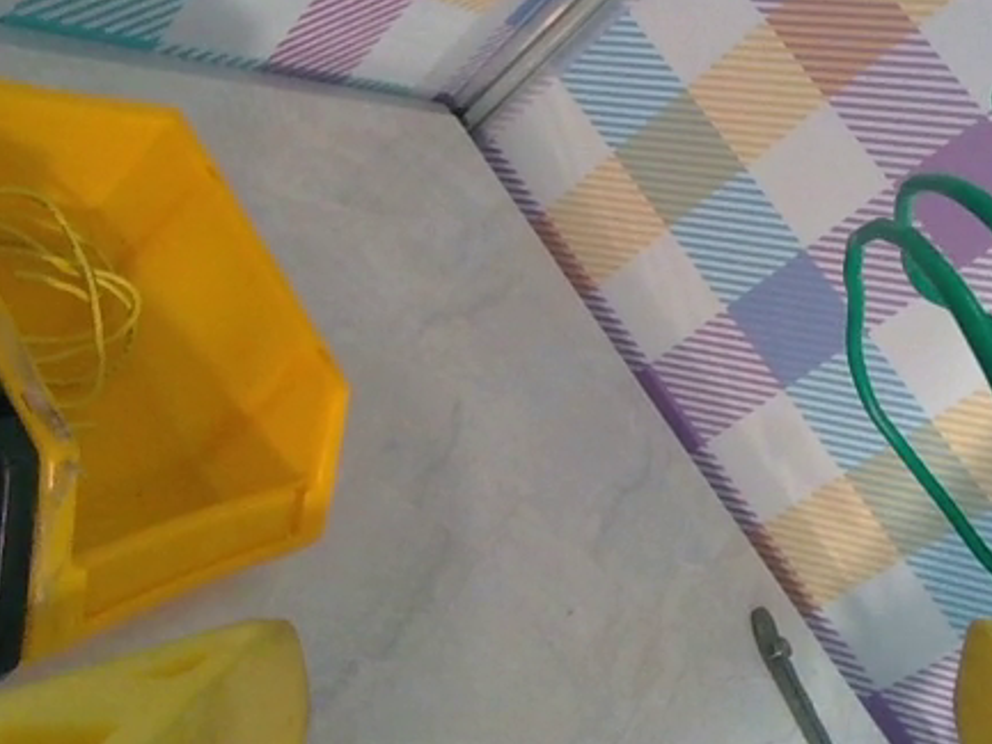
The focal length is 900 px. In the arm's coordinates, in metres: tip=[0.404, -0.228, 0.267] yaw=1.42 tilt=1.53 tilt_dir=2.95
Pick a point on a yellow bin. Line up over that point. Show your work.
Yellow bin: at (205, 374)
Spot straight below the gripper: below the picture
Gap right in the picture ~ -0.034 m
Gap up in the picture ~ 0.243 m
Picture right, in the arm's axes = (cos(yaw), sin(yaw)) = (cos(1.42), sin(1.42)) = (0.150, 0.989)
Picture up, in the arm's axes = (-sin(yaw), cos(yaw)) = (-0.989, 0.150)
Move = gap right * picture right + gap up * picture up = -0.034 * (0.150, 0.989) + 0.243 * (-0.989, 0.150) = (-0.245, 0.003) m
Goal = tip + move = (0.404, -0.228) + (-0.245, 0.003) = (0.159, -0.225) m
Length of the move = sqrt((-0.245)**2 + 0.003**2) = 0.245 m
Lined up before moving (within 0.02 m)? 0.245 >= 0.02, so no
